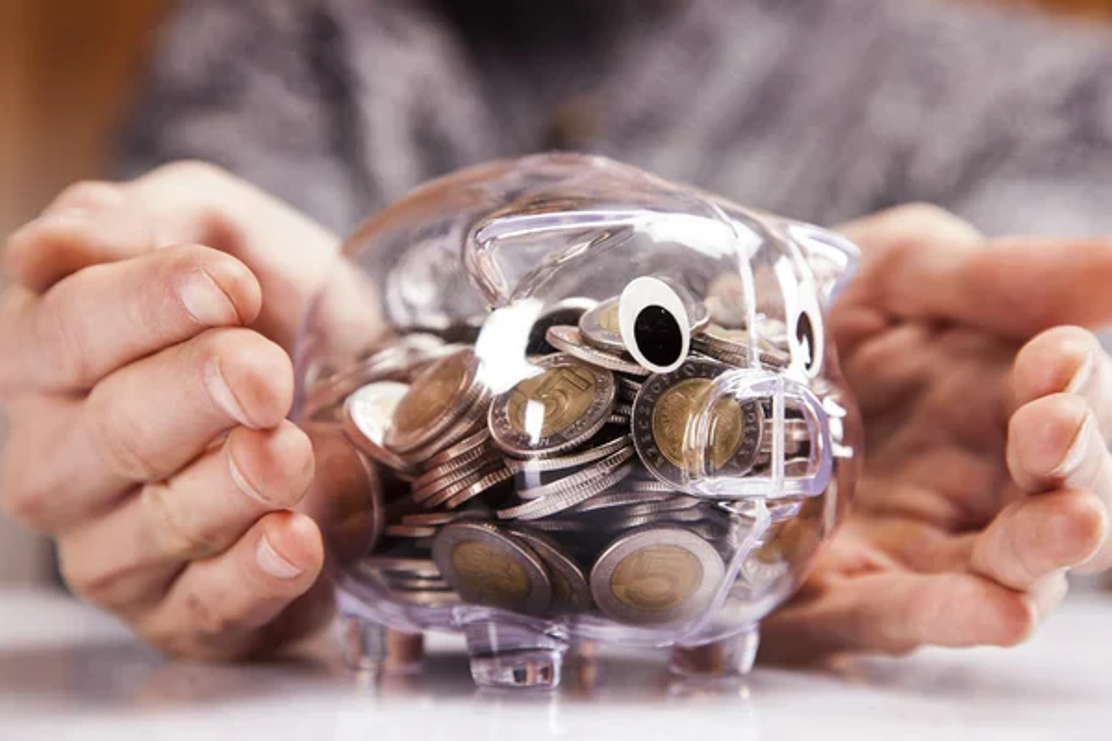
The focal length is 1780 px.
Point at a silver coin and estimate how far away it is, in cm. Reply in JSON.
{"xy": [657, 577], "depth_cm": 31.7}
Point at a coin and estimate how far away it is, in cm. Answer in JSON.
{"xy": [564, 497], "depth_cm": 31.1}
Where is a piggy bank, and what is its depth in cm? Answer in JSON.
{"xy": [573, 415], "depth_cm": 31.1}
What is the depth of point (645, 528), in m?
0.312
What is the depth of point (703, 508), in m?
0.315
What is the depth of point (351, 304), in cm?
38.4
